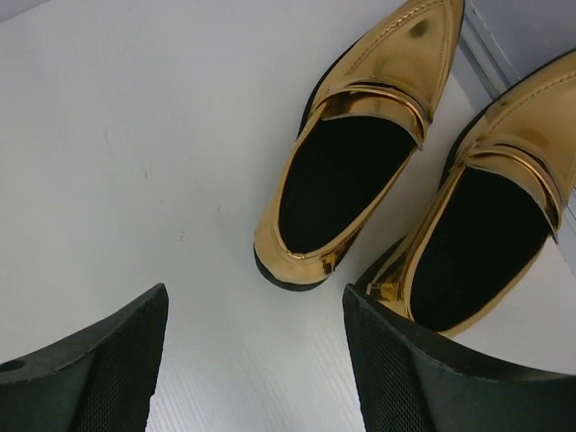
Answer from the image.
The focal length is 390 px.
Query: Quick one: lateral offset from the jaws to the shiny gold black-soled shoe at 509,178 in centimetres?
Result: right 17.0
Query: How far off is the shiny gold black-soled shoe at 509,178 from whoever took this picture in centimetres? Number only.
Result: 25.4
